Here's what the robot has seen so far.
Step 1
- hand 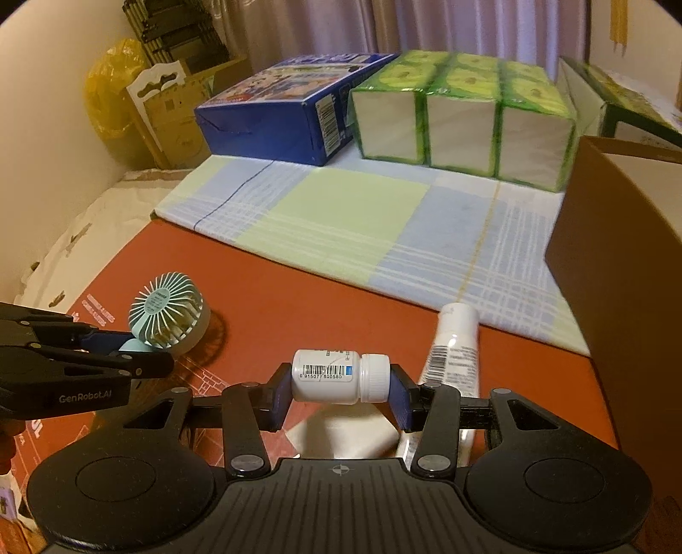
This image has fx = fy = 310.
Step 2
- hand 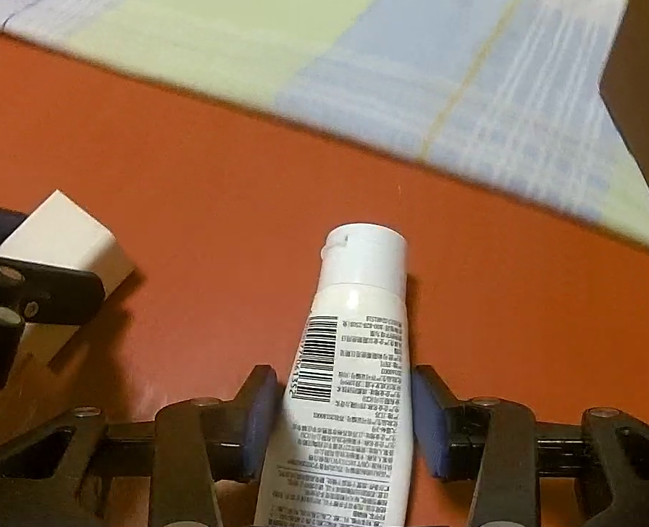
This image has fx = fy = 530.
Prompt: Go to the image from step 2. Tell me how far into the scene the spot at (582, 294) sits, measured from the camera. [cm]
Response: 18.1

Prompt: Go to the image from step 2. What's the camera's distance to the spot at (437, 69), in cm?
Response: 24.2

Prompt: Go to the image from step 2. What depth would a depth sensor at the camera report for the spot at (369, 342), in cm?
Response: 13.6

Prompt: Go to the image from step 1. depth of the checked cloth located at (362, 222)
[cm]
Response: 29.7

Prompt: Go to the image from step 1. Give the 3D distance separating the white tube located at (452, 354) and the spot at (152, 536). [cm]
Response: 18.0

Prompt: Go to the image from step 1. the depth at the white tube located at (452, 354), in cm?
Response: 18.3

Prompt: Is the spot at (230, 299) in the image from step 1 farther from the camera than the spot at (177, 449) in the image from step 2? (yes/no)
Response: yes

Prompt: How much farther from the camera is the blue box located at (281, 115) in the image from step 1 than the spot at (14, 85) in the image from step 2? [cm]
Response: 7.1

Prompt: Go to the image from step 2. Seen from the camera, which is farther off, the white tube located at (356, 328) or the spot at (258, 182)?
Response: spot at (258, 182)

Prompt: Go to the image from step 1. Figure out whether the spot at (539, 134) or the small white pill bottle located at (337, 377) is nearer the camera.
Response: small white pill bottle located at (337, 377)

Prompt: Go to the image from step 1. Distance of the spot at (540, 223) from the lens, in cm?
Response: 26.1

